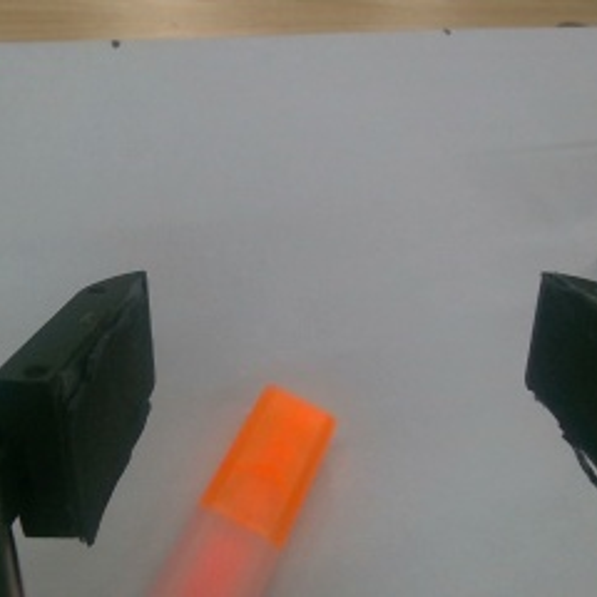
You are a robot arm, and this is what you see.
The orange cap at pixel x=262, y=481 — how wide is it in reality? 2.3 centimeters
